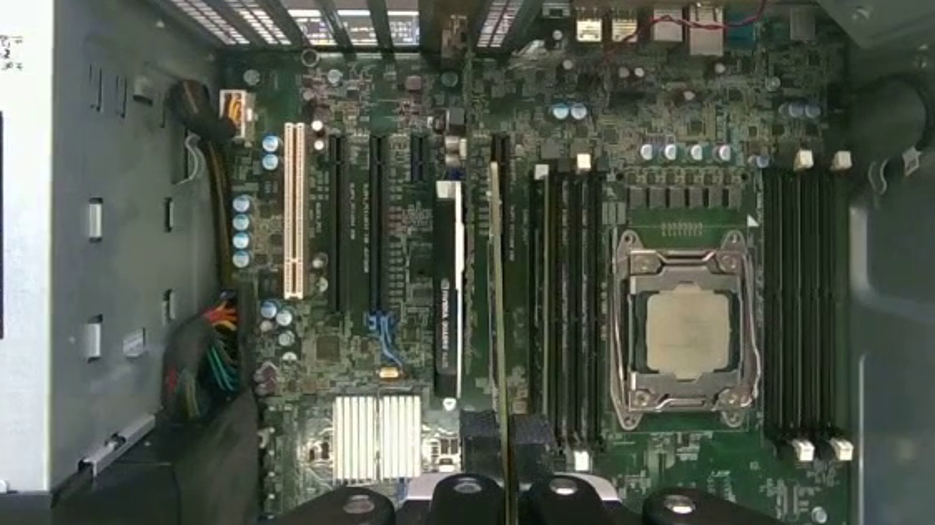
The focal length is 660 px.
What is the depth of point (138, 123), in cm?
24.5
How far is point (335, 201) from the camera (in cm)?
32.7
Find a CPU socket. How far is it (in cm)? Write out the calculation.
Pixel: (682, 304)
Opposite edges: (684, 251), (684, 411)
Apparent size = 411 - 251 = 160 px
Actual size: about 8.2 cm
Depth = focal length * actual size / apparent size = 660 * 8.2 / 160 = 33.8 cm
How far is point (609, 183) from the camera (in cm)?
34.2
